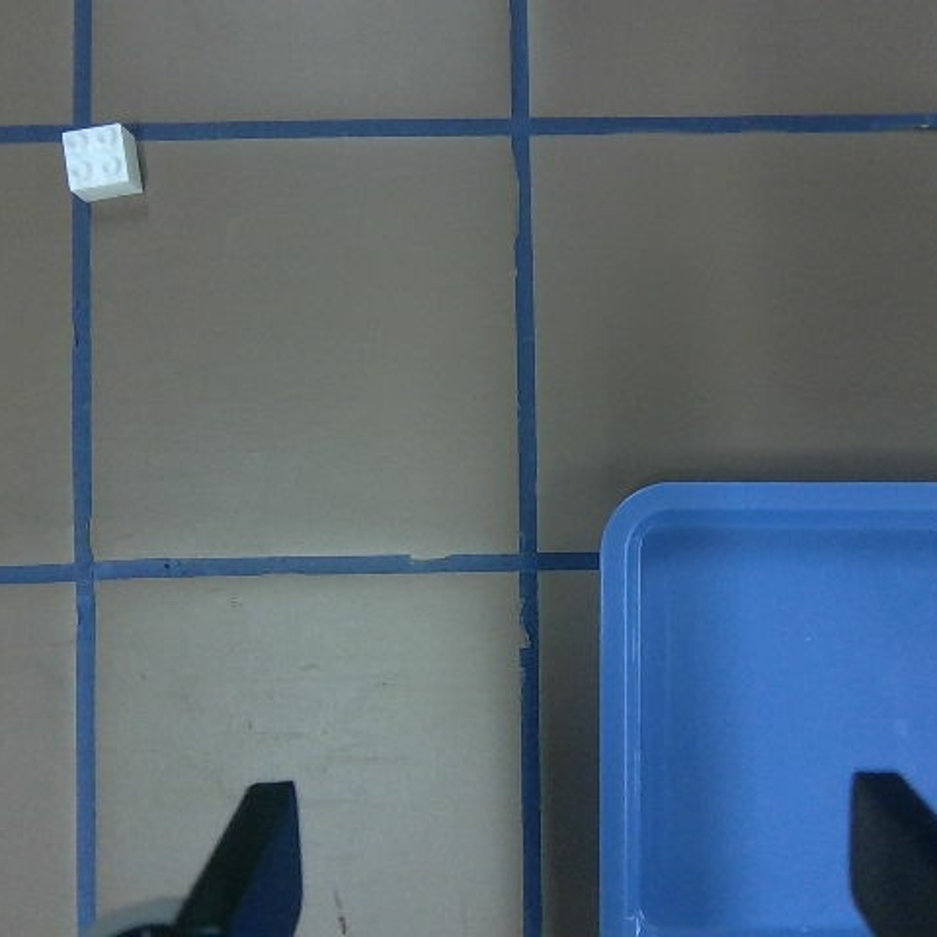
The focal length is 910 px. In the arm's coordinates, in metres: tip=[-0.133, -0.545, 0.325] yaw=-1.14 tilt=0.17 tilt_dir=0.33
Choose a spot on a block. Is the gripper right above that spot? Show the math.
Block: at (104, 170)
Going straight down, the gripper lands at: (516, 615)
Error right in the picture ≈ -0.210 m
Error up in the picture ≈ 0.236 m
Picture right, in the arm's axes = (cos(yaw), sin(yaw)) = (cos(-1.14), sin(-1.14)) = (0.418, -0.909)
Picture up, in the arm's axes = (-sin(yaw), cos(yaw)) = (0.909, 0.418)
Move = error right × picture right + error up × picture up = -0.210 × (0.418, -0.909) + 0.236 × (0.909, 0.418) = (0.127, 0.290) m
New position = tip + move = (-0.133, -0.545) + (0.127, 0.290) = (-0.006, -0.255) m
Distance to move = √(0.127² + 0.290²) = 0.317 m
Lined up (within 0.02 m)? 0.317 ≥ 0.02, so no
